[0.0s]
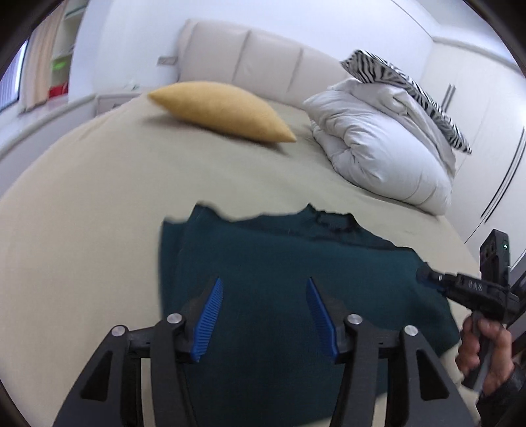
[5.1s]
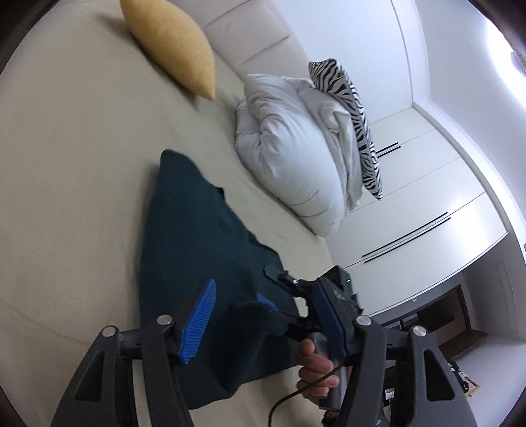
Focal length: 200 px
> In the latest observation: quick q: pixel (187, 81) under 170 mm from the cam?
no
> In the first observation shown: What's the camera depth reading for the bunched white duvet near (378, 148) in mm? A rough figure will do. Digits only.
447
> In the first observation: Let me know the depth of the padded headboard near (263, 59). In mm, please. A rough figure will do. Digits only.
1209
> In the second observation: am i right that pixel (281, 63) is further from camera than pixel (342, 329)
yes
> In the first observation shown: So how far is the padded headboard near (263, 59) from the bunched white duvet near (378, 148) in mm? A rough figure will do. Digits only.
1392
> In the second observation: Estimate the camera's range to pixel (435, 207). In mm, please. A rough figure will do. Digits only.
1392
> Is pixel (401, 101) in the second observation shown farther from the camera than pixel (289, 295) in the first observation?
yes
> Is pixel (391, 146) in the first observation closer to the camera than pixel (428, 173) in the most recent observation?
yes
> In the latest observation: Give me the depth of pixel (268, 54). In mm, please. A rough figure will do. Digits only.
1259
